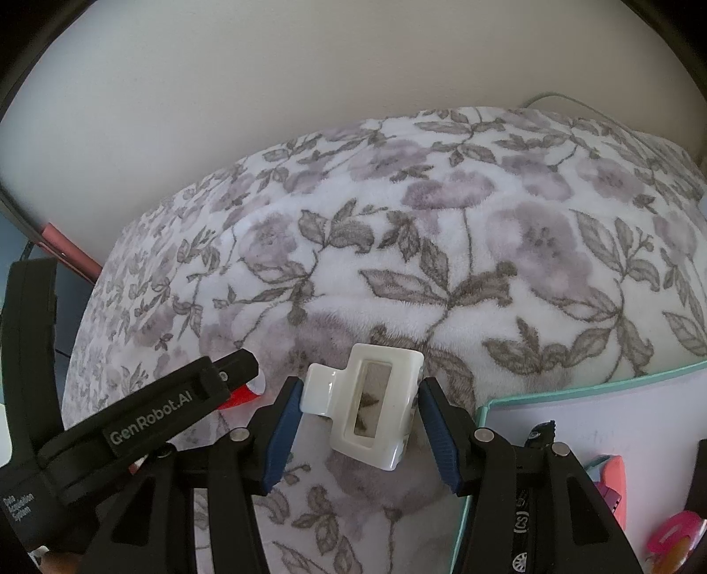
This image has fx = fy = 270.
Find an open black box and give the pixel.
I'd need a view that shows the open black box, and this one doesn't.
Locate the teal-rimmed box with one point.
(575, 392)
Where along the depth axis is the spot at (561, 451), counting from the camera?
I'd say 58 millimeters.
